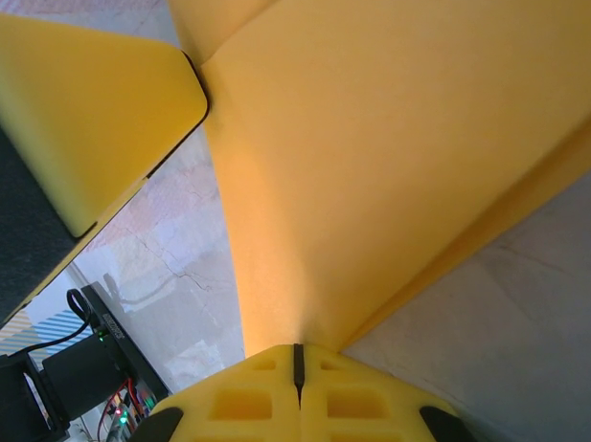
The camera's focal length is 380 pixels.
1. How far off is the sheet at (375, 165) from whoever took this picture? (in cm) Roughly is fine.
6 cm.
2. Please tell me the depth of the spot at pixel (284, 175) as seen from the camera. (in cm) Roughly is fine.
7 cm.
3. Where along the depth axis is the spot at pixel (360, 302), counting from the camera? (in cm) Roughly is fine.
7 cm.
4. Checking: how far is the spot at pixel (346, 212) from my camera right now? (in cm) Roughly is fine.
6 cm.
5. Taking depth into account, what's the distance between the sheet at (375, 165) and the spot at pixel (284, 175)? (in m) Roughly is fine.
0.02 m.
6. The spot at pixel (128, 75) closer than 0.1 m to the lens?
Yes.
